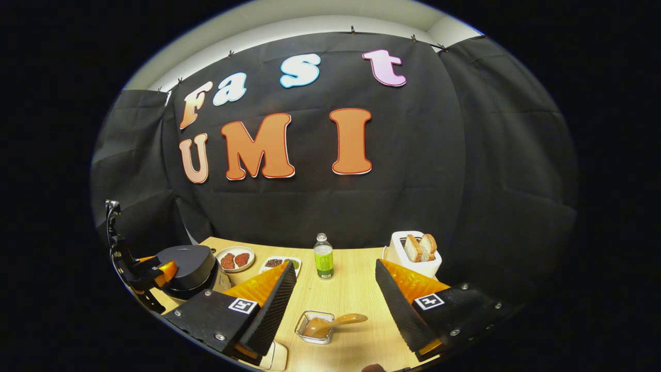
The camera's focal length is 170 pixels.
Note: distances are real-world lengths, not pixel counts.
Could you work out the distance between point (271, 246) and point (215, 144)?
Estimated: 66.8 cm.
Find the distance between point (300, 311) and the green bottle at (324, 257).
21.8 cm
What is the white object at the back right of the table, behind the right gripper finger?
A toaster with bread in it
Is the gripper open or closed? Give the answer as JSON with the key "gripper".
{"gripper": "open"}
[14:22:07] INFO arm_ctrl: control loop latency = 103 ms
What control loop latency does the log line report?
The log line reports a control loop latency of 103 ms.
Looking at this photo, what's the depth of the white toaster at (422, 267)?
Roughly 31.9 cm.
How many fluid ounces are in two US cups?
There are 16 US fluid ounces in two US cups.
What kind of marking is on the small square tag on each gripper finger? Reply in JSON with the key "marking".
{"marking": "black and white fiducial-style pattern"}
